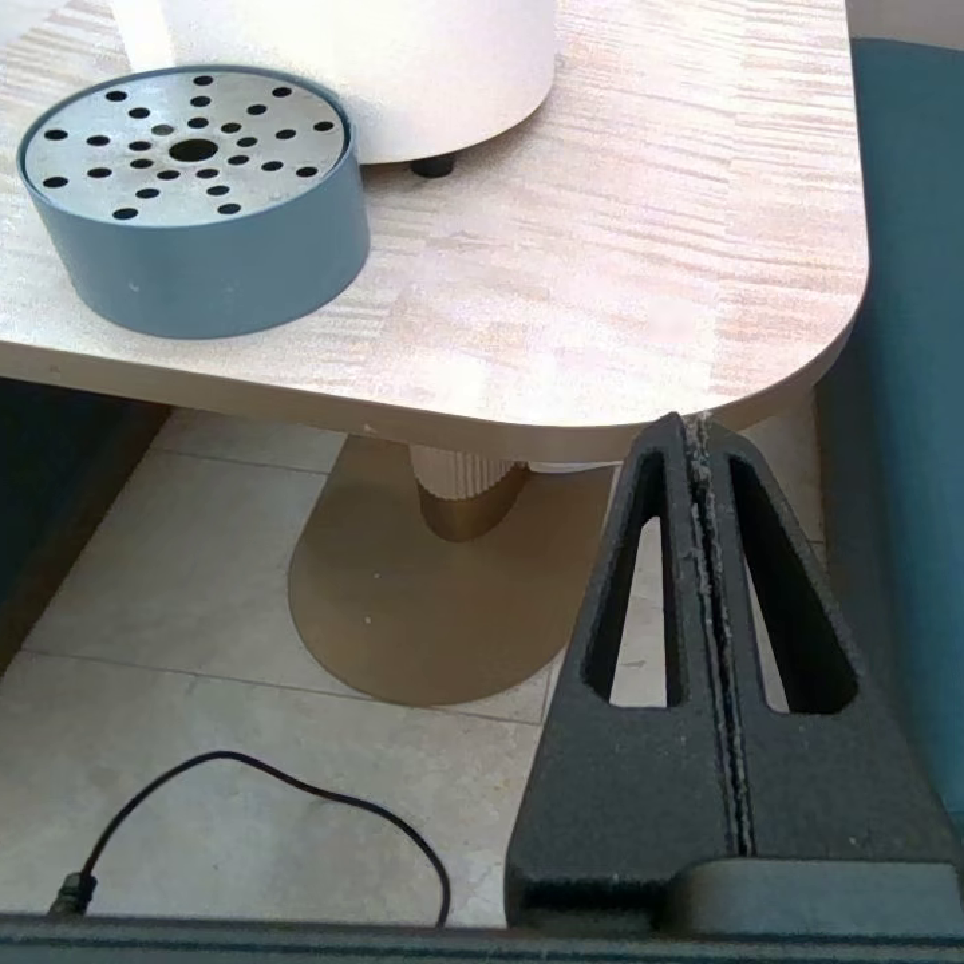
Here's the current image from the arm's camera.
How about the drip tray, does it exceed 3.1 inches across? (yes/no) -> Yes.
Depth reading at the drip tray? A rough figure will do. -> 12 inches.
